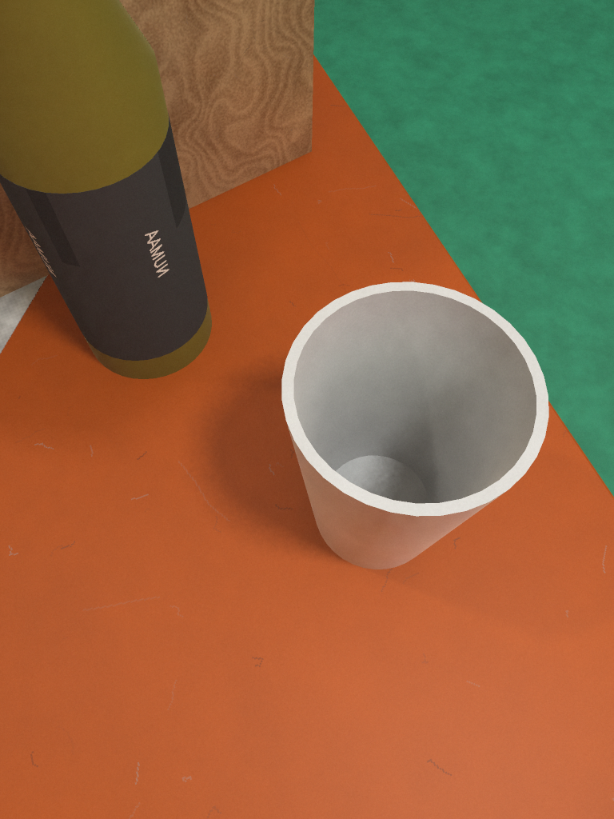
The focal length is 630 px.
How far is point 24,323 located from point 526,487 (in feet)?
0.73

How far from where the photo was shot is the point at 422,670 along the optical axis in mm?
216

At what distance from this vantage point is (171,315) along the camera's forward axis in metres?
0.24

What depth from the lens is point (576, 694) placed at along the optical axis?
21.3 cm

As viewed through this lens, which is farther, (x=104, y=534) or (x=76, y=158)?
(x=104, y=534)

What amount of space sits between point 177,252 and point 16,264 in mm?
102

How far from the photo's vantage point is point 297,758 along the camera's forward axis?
0.668 ft

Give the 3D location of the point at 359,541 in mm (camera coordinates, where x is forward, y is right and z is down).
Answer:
(187, 15, 39)

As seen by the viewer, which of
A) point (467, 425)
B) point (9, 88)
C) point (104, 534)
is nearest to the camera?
point (9, 88)

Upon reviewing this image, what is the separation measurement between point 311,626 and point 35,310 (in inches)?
7.19

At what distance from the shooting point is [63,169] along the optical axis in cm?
16.9

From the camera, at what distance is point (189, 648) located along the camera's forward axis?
0.22 meters

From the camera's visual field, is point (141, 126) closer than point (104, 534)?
Yes

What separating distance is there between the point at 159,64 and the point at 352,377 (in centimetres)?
14.9

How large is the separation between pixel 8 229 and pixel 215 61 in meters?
0.11

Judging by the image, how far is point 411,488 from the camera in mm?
242

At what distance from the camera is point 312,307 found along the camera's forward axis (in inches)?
11.23

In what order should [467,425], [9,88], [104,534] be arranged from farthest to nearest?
[104,534], [467,425], [9,88]

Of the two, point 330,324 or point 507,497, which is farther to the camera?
point 507,497

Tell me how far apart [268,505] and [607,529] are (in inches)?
5.07

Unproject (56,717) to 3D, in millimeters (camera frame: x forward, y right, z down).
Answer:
(208, -83, 101)

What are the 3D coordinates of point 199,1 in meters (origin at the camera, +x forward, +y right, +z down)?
(0.235, -0.040, -0.151)

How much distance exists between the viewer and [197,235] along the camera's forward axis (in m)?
0.30
